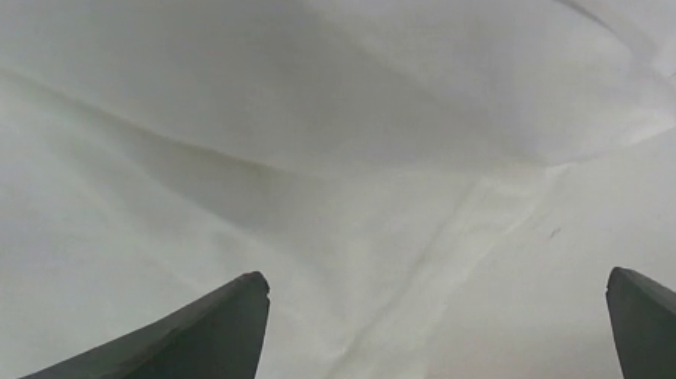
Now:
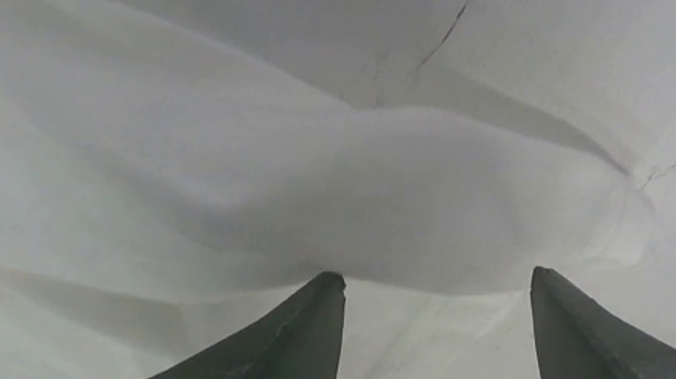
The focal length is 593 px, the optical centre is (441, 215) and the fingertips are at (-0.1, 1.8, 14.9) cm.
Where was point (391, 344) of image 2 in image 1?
[436, 235]
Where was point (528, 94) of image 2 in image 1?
out of view
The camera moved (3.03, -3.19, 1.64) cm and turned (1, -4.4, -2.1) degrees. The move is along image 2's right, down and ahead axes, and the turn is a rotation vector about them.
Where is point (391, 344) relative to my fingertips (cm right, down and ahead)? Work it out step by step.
Match in image 1: (436, 235)
Lens distortion: small
With the camera's turn undone = (436, 235) rotated by (-1, 4.4, 2.1) degrees = (481, 246)
Parallax in y = 246 - 344 = -98 px
Pixels from centre = 246 - 215 = 31 px
Depth = (focal length * move down - pixels from centre * move ahead) / parallax = (593 * (-3.19) - 31 * 1.64) / (-98) = (-1891.67 - 50.84) / (-98) = -1942.51 / (-98) = 19.8 cm
Right of the camera = (x - centre x) * depth / focal length = (391 - 441) * 19.8 / 593 = -1.7 cm
Down from the camera = (y - centre y) * depth / focal length = (344 - 215) * 19.8 / 593 = 4.3 cm
Offset = (right, down, depth) - fingertips = (-1.7, 4.3, 19.8) - (-0.1, 1.8, 14.9) = (-1.6, 2.5, 4.9) cm
Would closing now pinch that exact spot? no
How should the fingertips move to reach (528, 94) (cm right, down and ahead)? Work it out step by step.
Match in image 1: out of view, so can't triangulate
Estimated depth: about 16.5 cm
Right of the camera = (x - centre x) * depth / focal length = (528 - 441) * 16.5 / 593 = 2.4 cm
Down from the camera = (y - centre y) * depth / focal length = (94 - 215) * 16.5 / 593 = -3.4 cm
Offset = (right, down, depth) - fingertips = (2.4, -3.4, 16.5) - (-0.1, 1.8, 14.9) = (2.5, -5.2, 1.6) cm
Would closing now pinch that exact spot? no
